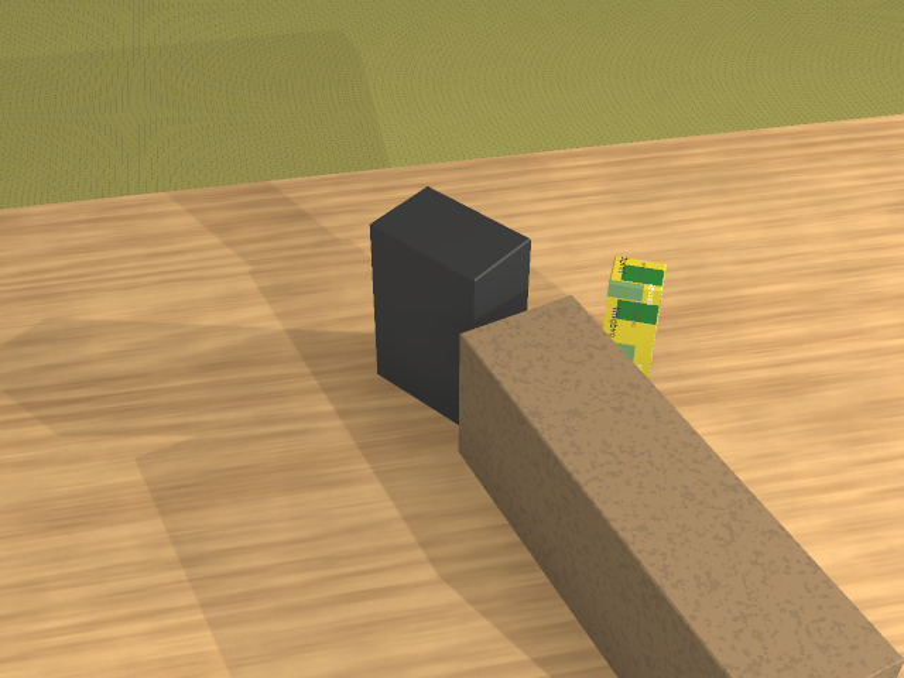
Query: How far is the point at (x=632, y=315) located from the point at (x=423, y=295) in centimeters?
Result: 11.2
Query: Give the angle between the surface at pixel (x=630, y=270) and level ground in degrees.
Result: 0
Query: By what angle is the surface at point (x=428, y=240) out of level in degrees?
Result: 0
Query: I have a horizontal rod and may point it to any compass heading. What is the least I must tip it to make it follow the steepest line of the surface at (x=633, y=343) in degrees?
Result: 90
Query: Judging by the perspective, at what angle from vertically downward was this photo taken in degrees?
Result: 48
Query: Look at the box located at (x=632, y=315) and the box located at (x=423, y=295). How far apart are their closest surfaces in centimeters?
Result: 4.2
